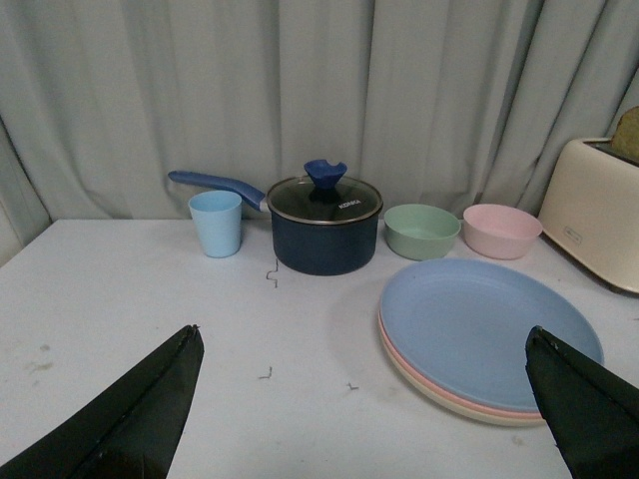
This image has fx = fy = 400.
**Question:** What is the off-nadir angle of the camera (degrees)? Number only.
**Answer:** 61

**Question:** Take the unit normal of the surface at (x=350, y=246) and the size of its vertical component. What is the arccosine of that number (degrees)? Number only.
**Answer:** 83

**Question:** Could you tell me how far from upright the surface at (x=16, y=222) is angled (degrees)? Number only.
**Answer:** 1

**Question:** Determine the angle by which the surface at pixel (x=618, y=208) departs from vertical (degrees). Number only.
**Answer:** 0

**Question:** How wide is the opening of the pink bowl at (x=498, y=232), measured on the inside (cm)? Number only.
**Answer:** 11

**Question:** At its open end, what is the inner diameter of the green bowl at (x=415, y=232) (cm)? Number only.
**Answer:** 12

